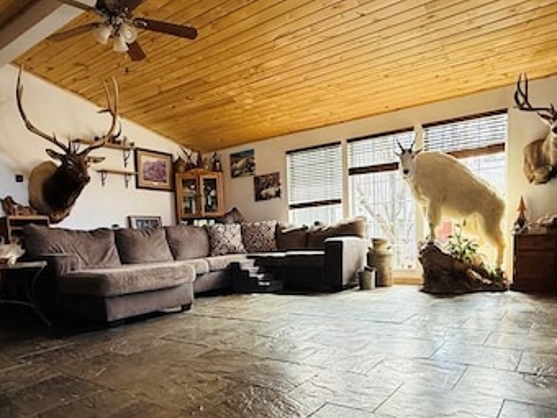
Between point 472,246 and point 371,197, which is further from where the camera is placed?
point 371,197

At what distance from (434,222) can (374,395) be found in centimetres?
364

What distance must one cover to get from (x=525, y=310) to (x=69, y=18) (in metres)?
4.81

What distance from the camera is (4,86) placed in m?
4.88

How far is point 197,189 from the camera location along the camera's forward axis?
22.6 ft

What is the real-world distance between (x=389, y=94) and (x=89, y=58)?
3.59 m

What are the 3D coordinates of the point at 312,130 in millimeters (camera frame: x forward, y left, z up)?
(6596, -473, 1116)

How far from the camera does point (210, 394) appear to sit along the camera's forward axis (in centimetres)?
183

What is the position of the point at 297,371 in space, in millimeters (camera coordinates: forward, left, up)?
(2155, -100, -904)

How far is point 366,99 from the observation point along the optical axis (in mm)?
5650

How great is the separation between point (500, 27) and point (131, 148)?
4.61m

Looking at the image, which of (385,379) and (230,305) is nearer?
(385,379)

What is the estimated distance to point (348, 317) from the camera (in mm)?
3571

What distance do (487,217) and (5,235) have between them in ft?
18.1

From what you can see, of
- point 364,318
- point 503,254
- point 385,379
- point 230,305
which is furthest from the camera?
point 503,254

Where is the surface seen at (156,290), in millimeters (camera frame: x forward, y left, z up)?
(3744, 1171, -797)

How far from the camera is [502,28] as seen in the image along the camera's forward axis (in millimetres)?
4286

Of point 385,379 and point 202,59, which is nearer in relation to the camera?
point 385,379

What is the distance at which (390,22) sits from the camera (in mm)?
4279

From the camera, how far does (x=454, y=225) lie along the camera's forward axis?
17.7 ft

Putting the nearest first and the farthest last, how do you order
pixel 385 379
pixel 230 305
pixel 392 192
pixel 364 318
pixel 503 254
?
pixel 385 379
pixel 364 318
pixel 230 305
pixel 503 254
pixel 392 192

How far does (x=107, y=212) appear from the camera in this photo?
5789 mm

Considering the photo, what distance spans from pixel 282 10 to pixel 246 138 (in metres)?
2.93
